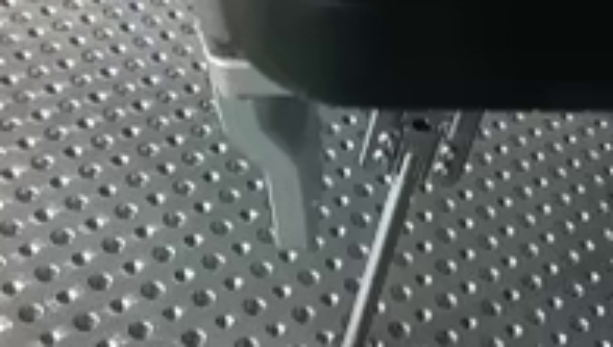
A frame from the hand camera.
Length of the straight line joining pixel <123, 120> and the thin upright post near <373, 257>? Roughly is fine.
Roughly 7 inches.
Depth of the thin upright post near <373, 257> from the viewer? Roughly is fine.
Roughly 13 inches.
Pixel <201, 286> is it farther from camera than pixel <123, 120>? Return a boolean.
False
